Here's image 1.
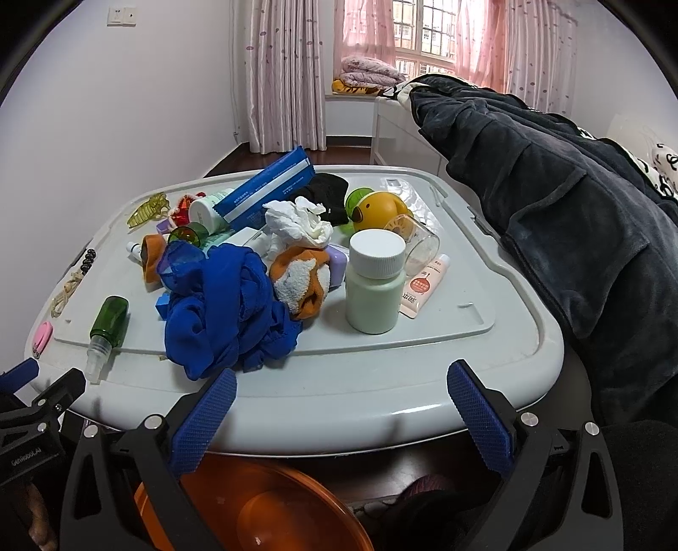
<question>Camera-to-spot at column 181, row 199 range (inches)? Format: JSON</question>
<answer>{"value_in": 10.9}</answer>
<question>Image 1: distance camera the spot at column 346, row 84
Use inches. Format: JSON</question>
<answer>{"value_in": 58.4}</answer>
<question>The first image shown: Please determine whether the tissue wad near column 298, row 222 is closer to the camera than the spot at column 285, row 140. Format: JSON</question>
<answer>{"value": true}</answer>
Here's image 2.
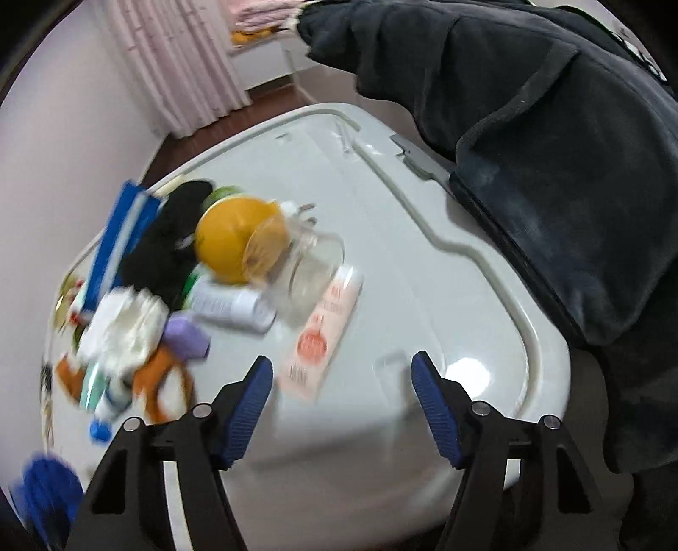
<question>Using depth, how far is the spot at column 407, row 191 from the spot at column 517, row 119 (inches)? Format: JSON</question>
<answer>{"value_in": 4.0}</answer>
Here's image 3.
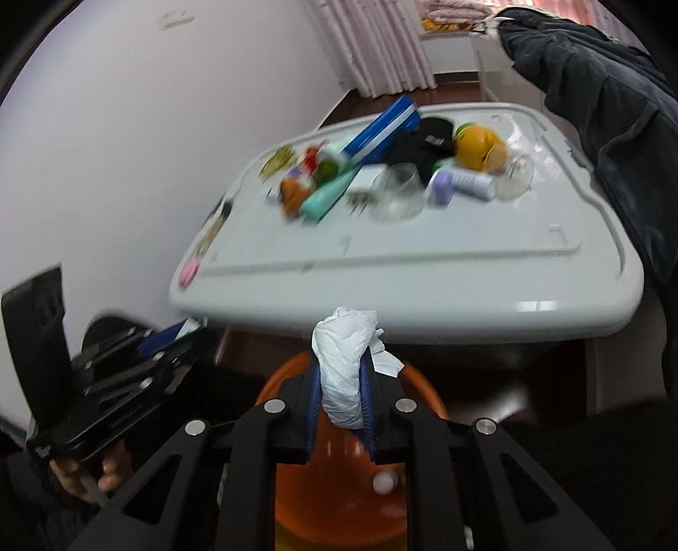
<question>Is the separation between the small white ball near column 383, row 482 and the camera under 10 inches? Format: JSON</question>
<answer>{"value": false}</answer>
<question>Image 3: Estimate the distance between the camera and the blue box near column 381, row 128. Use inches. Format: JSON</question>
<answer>{"value_in": 11.3}</answer>
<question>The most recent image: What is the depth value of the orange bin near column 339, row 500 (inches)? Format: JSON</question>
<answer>{"value_in": 13.1}</answer>
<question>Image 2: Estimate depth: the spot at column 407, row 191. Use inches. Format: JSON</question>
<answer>{"value_in": 7.3}</answer>
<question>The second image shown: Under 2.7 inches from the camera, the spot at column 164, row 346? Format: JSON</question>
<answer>{"value": false}</answer>
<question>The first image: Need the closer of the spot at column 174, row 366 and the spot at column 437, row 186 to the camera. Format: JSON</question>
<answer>{"value": "spot at column 174, row 366"}</answer>
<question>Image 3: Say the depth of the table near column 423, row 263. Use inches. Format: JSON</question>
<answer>{"value_in": 8.9}</answer>
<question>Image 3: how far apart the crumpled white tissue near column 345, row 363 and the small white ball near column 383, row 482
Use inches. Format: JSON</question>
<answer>{"value_in": 15.1}</answer>
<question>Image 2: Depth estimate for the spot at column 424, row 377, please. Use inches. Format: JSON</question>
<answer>{"value_in": 3.8}</answer>
